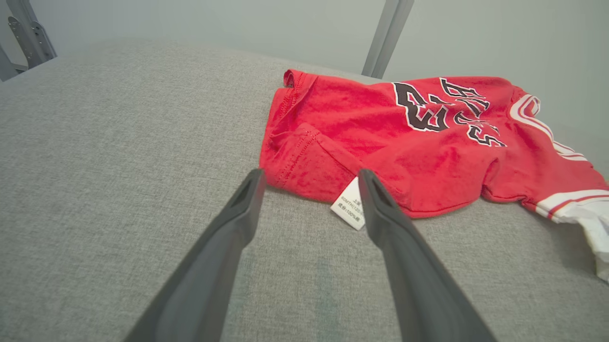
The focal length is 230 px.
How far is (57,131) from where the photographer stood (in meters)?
0.183

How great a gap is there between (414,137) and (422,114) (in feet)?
0.185

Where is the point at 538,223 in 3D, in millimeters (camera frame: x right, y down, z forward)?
(208, 53, 197)

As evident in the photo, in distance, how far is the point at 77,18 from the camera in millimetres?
616

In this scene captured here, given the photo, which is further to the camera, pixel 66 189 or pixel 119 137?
pixel 119 137

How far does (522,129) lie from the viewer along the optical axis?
27.4 centimetres

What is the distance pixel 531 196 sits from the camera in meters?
0.204

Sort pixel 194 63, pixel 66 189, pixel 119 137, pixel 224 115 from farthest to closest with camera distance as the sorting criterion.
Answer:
pixel 194 63 → pixel 224 115 → pixel 119 137 → pixel 66 189

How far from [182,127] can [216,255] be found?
0.566ft

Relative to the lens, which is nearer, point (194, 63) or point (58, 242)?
point (58, 242)

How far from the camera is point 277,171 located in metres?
0.169

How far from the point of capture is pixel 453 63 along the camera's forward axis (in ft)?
2.193

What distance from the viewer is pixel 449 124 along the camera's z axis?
0.262 meters

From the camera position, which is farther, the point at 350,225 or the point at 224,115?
the point at 224,115

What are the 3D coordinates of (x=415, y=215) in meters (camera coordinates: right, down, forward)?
(0.082, 0.039, 0.171)

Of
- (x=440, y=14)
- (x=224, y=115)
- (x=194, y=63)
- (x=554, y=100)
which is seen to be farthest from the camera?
(x=554, y=100)

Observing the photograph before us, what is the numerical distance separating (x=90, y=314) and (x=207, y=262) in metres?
0.105

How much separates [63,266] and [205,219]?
78mm

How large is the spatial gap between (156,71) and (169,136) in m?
0.132

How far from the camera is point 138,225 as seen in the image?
0.142 meters

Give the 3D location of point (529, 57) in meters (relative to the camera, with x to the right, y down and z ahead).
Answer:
(0.649, -0.305, 0.637)

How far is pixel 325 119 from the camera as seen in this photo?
0.721 feet

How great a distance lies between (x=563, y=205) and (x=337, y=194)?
0.200 metres
